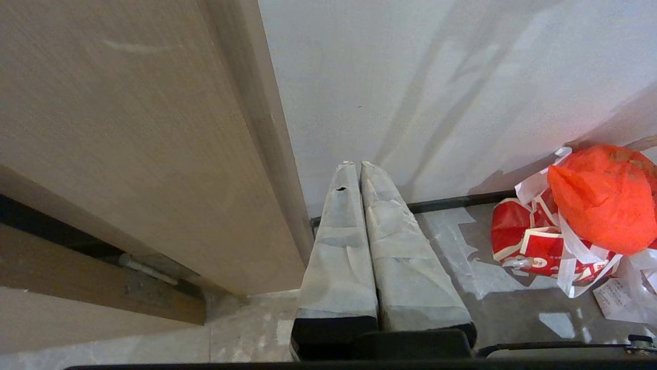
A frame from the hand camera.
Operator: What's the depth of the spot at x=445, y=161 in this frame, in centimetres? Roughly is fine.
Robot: The spot at x=445, y=161 sits 66 centimetres from the camera.
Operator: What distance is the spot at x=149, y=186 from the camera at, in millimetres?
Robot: Measured from the camera, the spot at x=149, y=186 is 286 millimetres away.
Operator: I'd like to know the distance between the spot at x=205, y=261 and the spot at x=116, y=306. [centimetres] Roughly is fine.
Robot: In the real scene, the spot at x=205, y=261 and the spot at x=116, y=306 are separated by 13 centimetres, point to point.
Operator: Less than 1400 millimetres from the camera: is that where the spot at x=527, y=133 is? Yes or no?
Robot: Yes.
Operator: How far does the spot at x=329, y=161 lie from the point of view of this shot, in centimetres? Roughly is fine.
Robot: The z-distance from the camera to the spot at x=329, y=161 is 60 centimetres.
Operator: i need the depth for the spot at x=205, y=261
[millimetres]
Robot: From the viewpoint of this photo, the spot at x=205, y=261 is 500 millimetres away.
